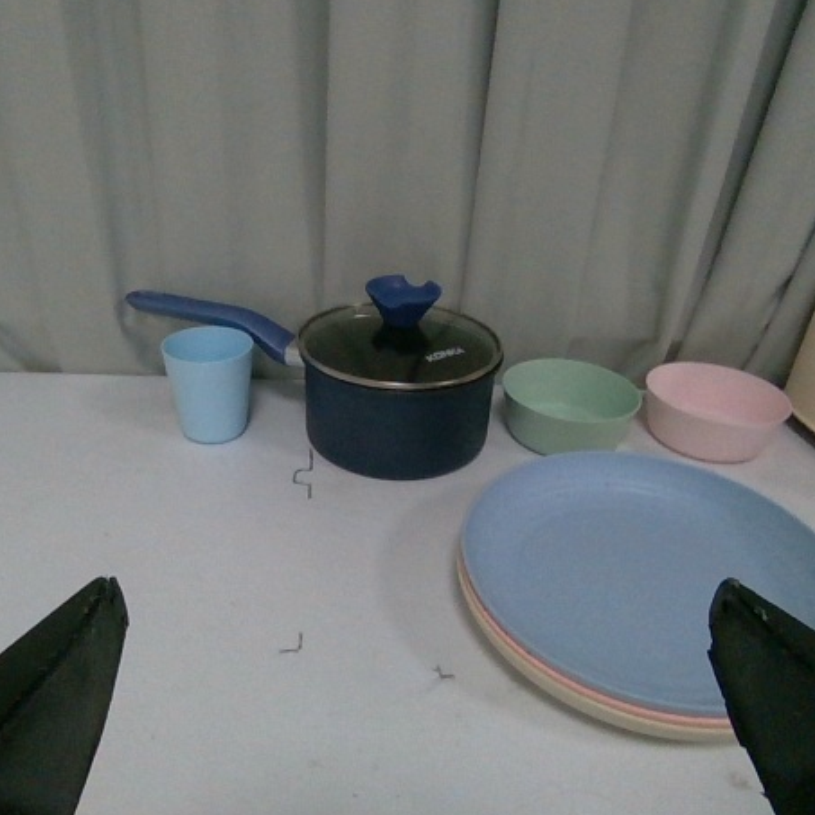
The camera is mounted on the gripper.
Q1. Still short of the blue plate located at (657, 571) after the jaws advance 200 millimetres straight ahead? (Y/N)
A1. Y

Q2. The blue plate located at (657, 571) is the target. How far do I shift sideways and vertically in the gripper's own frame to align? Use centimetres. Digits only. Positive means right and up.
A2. (+20.5, -24.9)

